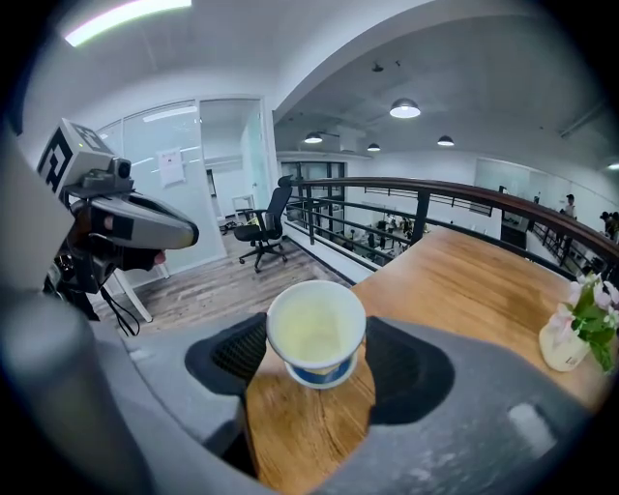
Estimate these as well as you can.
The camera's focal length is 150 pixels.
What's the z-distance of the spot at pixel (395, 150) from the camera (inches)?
181.2 inches
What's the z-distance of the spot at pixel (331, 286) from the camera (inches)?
4.3 inches
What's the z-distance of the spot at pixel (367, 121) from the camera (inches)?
158.6 inches
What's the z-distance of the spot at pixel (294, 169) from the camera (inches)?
212.2 inches
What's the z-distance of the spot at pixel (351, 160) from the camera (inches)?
229.5 inches
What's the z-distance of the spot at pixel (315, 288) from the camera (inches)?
4.4 inches
